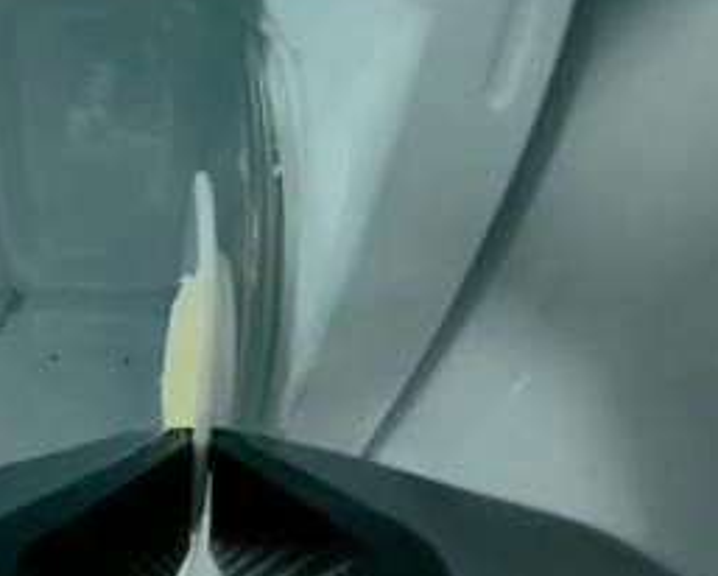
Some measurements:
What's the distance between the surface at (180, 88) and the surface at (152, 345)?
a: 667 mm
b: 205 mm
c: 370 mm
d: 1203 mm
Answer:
b
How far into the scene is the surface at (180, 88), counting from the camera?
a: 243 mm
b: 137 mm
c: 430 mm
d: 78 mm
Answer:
a
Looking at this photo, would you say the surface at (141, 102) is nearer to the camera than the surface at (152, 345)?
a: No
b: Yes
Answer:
b
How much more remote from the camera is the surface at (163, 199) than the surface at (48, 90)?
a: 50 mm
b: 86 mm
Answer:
b
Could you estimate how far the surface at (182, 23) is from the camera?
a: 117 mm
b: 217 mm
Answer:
b
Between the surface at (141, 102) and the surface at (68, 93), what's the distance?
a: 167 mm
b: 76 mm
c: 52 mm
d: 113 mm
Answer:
c
